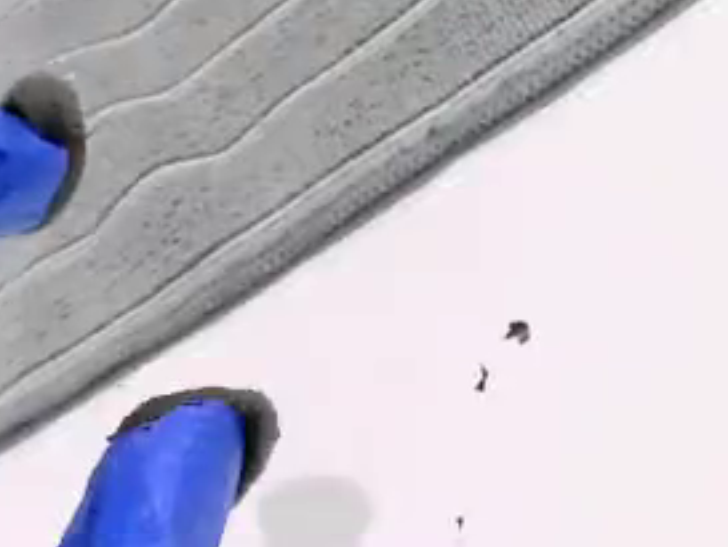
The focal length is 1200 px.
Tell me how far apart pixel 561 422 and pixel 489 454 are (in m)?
0.011

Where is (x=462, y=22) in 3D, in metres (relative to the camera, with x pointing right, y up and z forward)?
(0.017, 0.042, 0.205)

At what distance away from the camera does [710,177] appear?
0.168 m

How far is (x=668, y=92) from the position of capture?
17.8cm

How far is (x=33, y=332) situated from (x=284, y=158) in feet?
0.201

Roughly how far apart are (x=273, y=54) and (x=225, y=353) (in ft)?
0.200

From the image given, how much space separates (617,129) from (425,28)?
0.045m

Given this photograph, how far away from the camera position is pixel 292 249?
0.670 feet

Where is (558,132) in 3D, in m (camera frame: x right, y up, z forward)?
(0.030, 0.022, 0.186)

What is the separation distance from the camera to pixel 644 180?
17.4 centimetres

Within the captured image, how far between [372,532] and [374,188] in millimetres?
58

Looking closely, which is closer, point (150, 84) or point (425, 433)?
point (425, 433)

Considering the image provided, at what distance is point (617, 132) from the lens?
180 millimetres

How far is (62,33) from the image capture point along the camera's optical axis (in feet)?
0.889

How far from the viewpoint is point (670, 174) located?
172 mm

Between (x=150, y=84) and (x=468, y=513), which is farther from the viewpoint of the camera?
(x=150, y=84)

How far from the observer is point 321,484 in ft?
0.588

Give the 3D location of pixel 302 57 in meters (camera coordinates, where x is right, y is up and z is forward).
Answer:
(-0.011, 0.040, 0.223)

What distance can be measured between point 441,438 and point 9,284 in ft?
0.359

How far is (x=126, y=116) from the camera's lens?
9.59 inches
